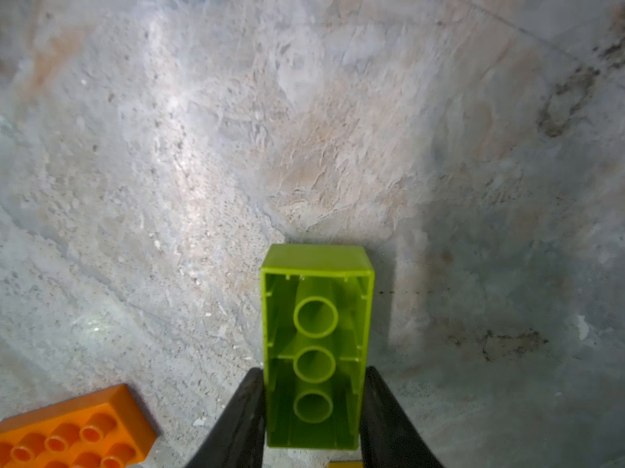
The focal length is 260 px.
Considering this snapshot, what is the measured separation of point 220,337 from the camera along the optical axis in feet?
0.37

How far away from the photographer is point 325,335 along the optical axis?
9.0 cm

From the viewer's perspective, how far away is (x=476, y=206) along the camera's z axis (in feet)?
0.32

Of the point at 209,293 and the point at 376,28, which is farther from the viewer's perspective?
the point at 209,293

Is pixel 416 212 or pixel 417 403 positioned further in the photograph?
pixel 417 403

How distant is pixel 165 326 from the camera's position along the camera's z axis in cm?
11.0

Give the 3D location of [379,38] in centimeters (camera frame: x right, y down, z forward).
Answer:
(2.1, -5.8, 8.3)

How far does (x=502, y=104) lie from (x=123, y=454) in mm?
198

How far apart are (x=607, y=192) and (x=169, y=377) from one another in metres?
0.19

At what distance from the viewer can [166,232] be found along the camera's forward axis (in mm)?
98

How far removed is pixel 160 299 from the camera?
106 millimetres

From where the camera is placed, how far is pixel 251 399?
3.16 inches

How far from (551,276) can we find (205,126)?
0.14m

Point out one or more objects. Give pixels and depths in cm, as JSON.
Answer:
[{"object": "long lime brick", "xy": [316, 323], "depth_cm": 8.7}]

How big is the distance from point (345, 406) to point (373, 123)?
95 millimetres

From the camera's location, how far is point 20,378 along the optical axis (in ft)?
0.38

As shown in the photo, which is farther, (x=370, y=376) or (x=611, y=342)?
(x=611, y=342)

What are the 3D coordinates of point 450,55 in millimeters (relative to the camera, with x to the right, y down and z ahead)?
(44, -53, 85)
